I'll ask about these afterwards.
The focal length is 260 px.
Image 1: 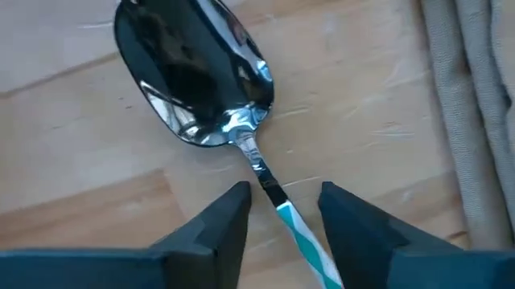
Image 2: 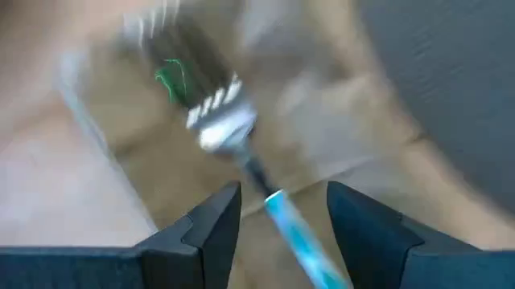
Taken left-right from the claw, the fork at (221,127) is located three centimetres to the left.
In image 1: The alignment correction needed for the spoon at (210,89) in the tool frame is three centimetres to the left and four centimetres up.
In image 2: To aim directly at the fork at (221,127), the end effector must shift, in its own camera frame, up.
